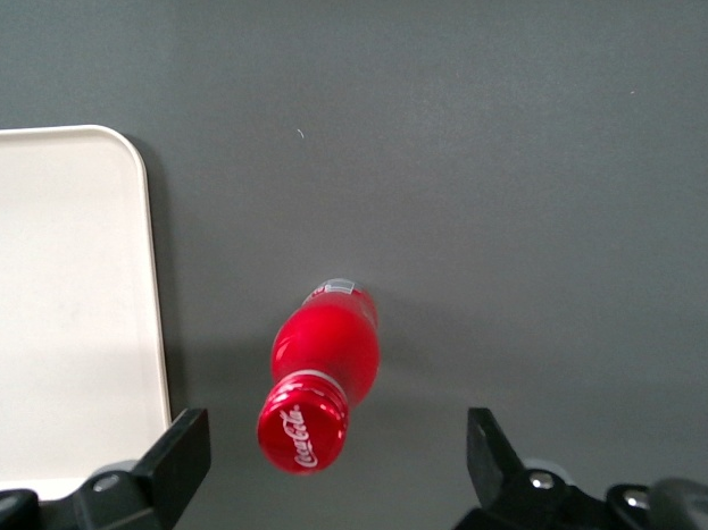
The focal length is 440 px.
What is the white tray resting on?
A plain grey surface
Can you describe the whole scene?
A red Coca-Cola bottle is on a plain grey surface, with its cap facing the camera. A white tray with rounded corners is partly in view on the left. Black gripper fingers reach in from the bottom left and bottom right.
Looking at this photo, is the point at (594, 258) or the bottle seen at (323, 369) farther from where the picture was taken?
The point at (594, 258)
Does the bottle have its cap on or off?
Cap on
